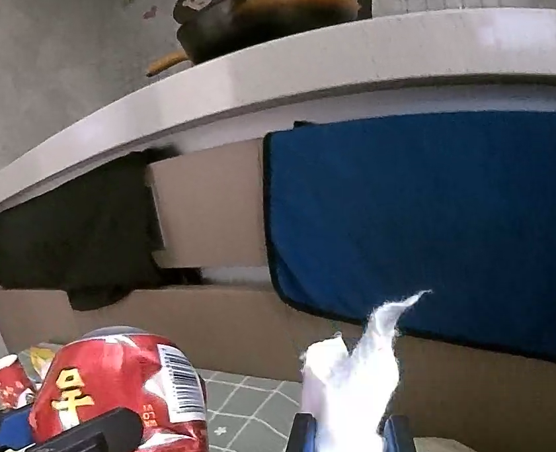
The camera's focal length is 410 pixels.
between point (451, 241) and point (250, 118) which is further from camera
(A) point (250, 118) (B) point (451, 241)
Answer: (A)
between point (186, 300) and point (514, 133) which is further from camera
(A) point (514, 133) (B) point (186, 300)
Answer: (B)
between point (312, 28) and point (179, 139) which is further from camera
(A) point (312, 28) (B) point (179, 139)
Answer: (A)
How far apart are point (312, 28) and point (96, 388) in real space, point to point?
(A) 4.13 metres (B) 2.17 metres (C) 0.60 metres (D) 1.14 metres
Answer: (C)
